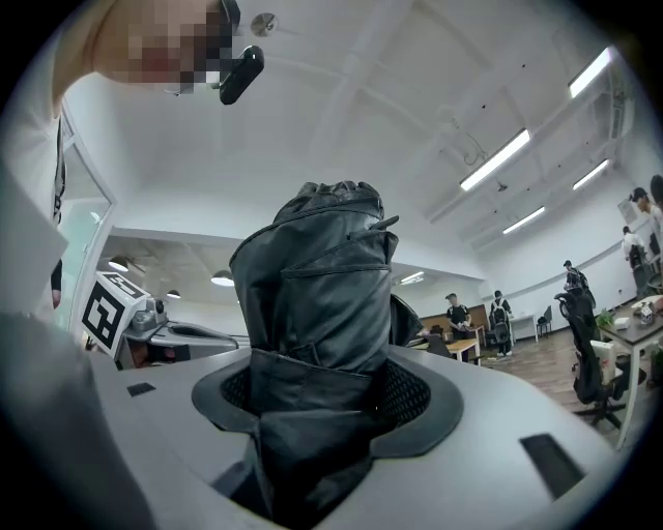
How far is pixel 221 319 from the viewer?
5574 millimetres

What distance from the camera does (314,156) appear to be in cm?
217.4

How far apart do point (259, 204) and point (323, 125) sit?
1418 millimetres

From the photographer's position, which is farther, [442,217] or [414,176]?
[442,217]

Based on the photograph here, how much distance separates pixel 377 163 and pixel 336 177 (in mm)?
748

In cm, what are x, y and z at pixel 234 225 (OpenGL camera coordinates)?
(-104.4, 44.2, -154.0)

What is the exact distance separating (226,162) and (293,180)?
105.7 centimetres

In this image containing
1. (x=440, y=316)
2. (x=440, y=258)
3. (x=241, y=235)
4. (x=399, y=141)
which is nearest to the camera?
(x=241, y=235)

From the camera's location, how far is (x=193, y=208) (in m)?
1.41

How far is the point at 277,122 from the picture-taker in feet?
5.39

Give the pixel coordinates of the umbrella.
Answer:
(315, 290)

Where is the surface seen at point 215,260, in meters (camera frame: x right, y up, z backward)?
(-3.831, 0.169, -4.604)

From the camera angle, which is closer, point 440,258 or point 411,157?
point 411,157

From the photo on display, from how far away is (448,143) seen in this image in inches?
68.51

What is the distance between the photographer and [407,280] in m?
5.52

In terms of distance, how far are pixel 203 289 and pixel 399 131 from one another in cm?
780.3

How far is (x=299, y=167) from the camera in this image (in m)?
2.28

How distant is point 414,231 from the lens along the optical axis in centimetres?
282.7
